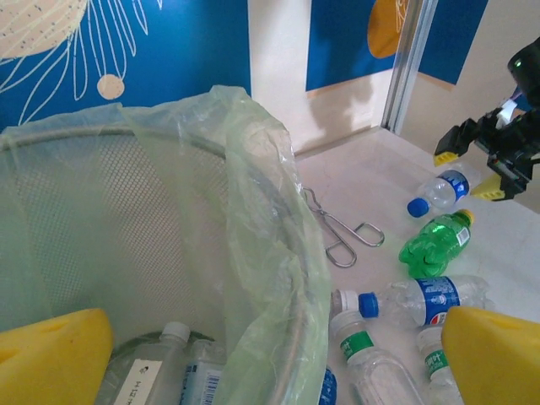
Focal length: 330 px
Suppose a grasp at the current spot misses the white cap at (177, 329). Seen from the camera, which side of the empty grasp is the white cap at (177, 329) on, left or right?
left

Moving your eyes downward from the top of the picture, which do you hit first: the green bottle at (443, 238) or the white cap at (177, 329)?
the green bottle

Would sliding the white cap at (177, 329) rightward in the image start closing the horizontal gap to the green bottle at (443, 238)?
yes

